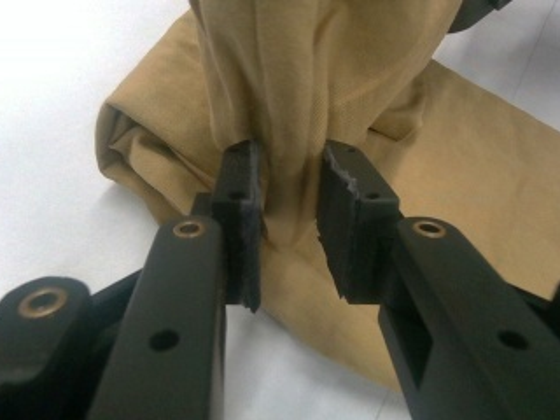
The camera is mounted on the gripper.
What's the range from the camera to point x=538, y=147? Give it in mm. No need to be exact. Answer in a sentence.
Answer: Its depth is about 200 millimetres.
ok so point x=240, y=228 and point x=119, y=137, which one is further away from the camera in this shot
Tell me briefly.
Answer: Probably point x=119, y=137.
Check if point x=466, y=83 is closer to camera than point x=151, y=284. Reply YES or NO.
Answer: NO
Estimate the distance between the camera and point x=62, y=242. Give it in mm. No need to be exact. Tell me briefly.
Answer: Close to 132 millimetres.
